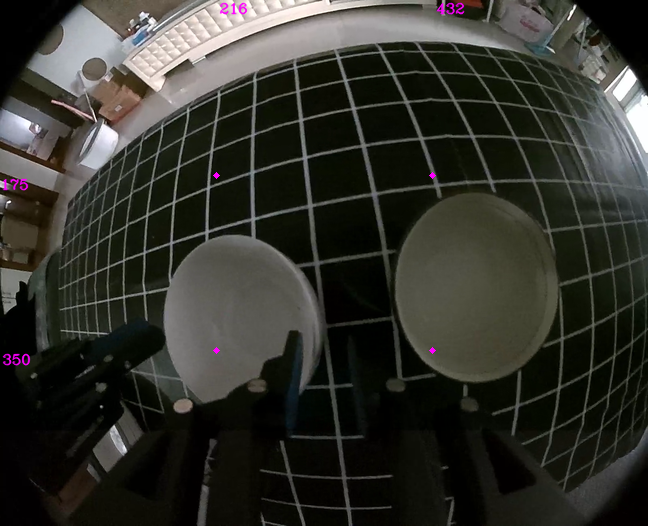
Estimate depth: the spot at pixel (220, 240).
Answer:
I'd estimate 139 mm.
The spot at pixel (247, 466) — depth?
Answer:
The spot at pixel (247, 466) sits about 47 mm away.
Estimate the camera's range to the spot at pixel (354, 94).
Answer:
It's 193 mm away.
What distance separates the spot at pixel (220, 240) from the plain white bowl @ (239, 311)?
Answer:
Best guess: 58 mm.
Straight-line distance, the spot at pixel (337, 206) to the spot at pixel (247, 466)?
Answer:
About 174 mm apart.
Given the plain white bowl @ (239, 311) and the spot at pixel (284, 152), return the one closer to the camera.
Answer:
Should be the plain white bowl @ (239, 311).
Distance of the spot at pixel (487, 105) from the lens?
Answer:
Somewhere near 163 mm.
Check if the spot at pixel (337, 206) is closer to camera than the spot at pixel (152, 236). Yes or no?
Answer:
Yes
